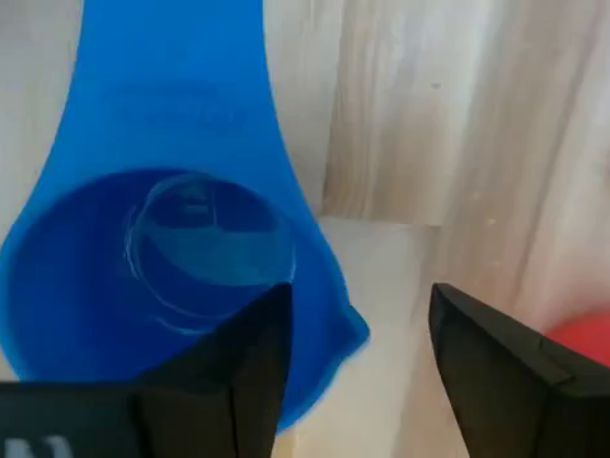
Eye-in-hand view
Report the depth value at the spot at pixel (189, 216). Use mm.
roughly 132mm

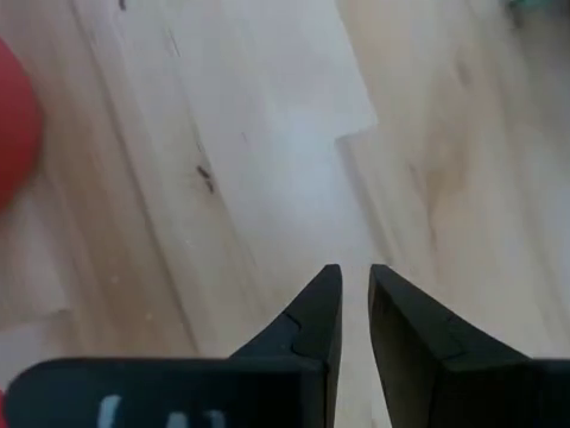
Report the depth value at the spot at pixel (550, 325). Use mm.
roughly 162mm

